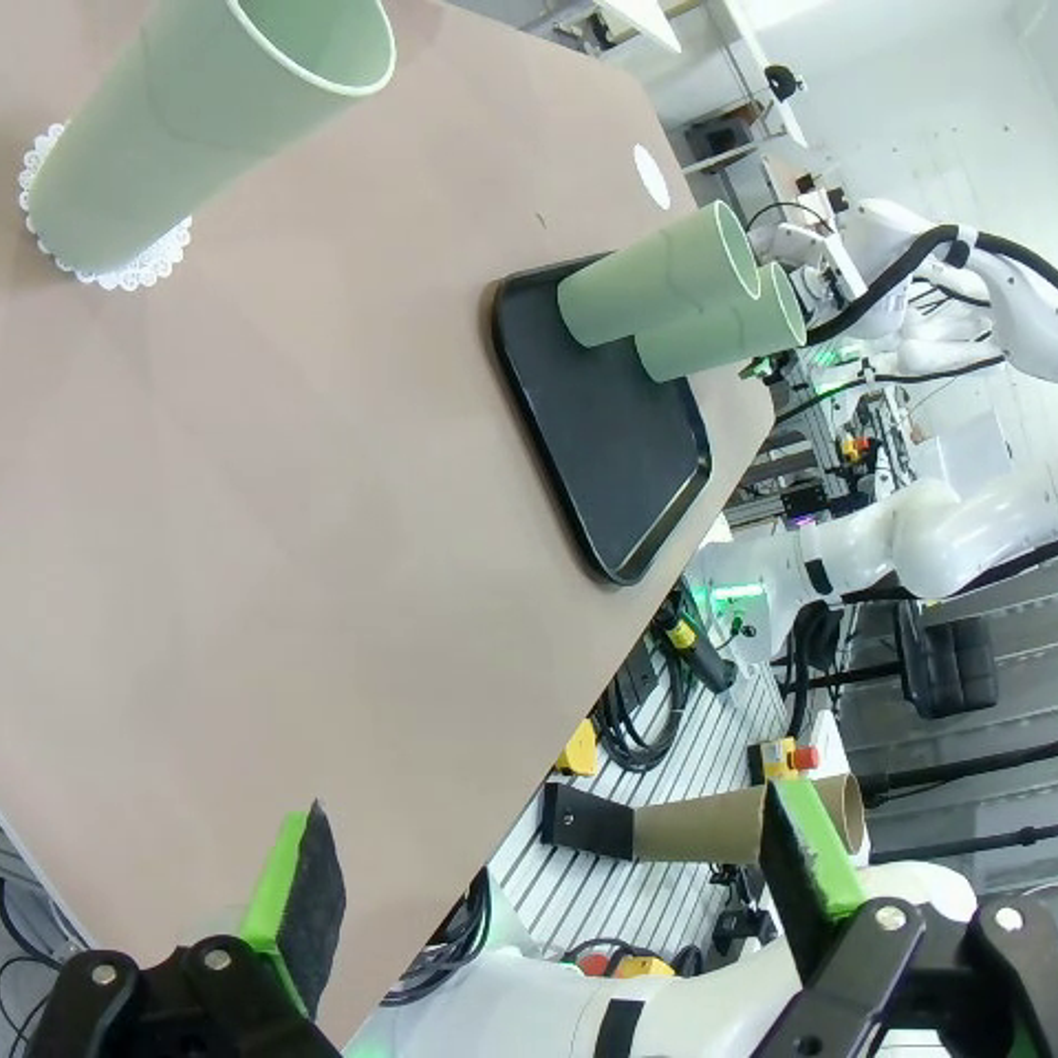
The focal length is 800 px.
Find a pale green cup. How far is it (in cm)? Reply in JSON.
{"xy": [693, 265], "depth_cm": 58.0}
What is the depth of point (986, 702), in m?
3.107
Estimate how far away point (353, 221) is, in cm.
46.4
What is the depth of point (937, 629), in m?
3.280
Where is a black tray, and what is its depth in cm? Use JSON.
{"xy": [618, 435], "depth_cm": 70.4}
